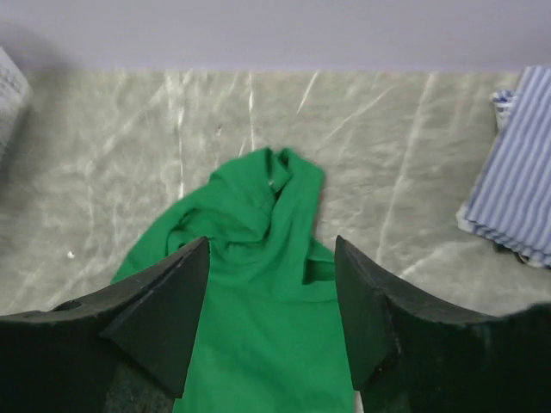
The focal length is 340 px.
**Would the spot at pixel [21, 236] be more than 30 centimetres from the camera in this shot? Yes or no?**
yes

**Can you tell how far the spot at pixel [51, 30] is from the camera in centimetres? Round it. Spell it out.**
forty-four centimetres

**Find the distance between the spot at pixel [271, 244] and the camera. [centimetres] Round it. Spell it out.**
thirty-nine centimetres

